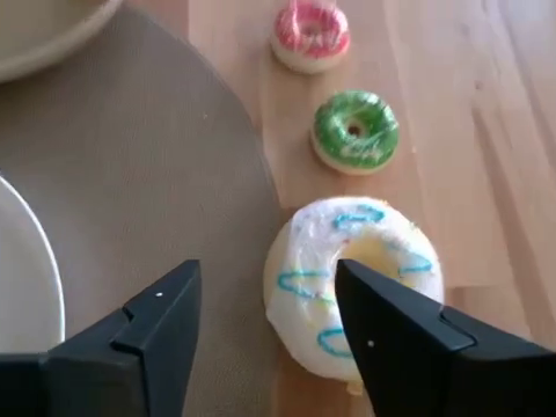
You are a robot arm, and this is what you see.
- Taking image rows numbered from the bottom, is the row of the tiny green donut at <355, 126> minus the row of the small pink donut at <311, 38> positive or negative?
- Negative
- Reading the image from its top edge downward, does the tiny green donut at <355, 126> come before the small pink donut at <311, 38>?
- No
